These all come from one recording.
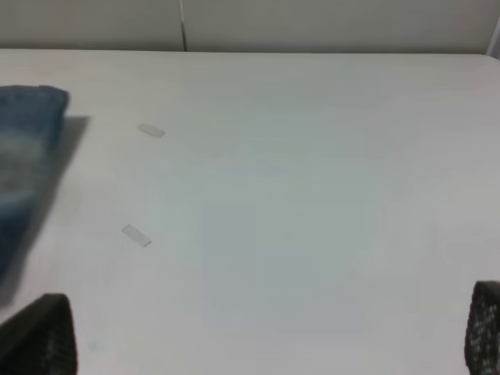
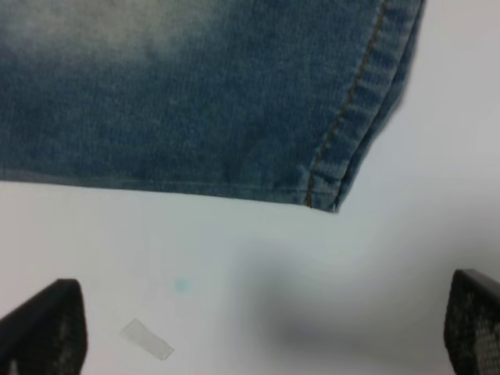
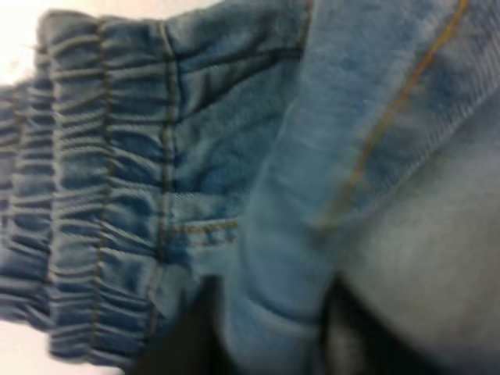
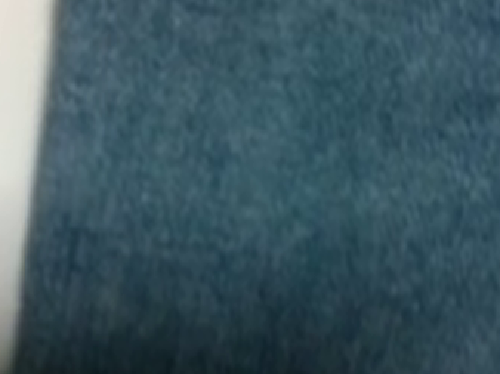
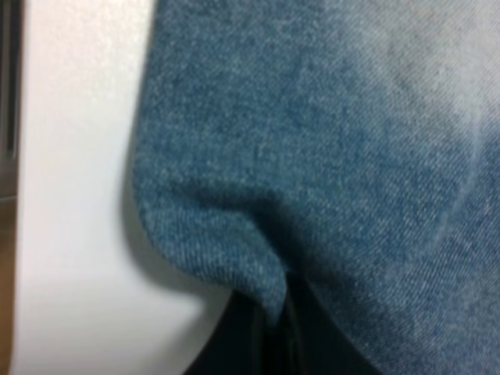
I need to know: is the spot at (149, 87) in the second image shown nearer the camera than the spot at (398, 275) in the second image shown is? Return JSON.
{"result": true}

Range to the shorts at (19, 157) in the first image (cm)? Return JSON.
{"result_cm": 53.0}

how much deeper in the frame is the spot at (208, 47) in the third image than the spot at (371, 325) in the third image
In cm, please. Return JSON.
{"result_cm": 8.9}

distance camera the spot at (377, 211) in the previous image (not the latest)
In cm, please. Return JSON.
{"result_cm": 12.2}

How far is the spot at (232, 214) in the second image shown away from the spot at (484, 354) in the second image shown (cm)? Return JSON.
{"result_cm": 15.3}

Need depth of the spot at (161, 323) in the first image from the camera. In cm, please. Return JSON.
{"result_cm": 40.9}

